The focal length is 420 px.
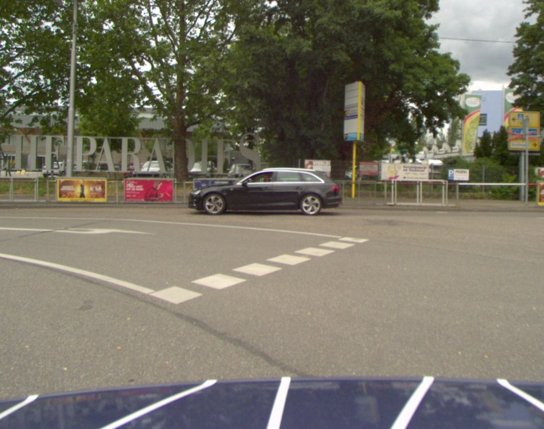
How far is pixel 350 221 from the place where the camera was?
39.4 feet

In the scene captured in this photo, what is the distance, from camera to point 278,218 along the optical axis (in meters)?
12.7

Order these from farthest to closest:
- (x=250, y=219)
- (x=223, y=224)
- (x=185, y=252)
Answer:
(x=250, y=219) > (x=223, y=224) > (x=185, y=252)

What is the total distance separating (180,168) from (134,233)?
12526 millimetres

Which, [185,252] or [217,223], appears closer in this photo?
[185,252]

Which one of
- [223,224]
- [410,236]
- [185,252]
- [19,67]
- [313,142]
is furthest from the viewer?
[19,67]

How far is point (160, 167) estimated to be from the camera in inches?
950

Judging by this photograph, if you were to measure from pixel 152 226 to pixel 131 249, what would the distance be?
2.77m

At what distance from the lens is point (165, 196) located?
1655 cm

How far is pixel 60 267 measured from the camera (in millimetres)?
6626

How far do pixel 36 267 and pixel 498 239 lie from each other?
8.96m

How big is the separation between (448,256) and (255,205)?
20.0ft

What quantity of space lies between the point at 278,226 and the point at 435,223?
14.9ft

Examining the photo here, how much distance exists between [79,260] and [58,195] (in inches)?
537

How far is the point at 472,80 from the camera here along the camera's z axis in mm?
17799

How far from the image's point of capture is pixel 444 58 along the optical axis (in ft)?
64.5

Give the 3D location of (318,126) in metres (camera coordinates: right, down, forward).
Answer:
(2.25, -4.22, 19.50)

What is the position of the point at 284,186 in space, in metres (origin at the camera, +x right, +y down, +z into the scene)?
(0.45, -0.94, 13.59)

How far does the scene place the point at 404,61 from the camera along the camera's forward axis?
1753 cm

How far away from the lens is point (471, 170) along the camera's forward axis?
19776 millimetres

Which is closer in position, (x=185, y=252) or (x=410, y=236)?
(x=185, y=252)

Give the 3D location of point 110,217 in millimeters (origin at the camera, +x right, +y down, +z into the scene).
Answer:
(-4894, 37, 13182)

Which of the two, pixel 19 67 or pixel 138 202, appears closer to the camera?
pixel 138 202
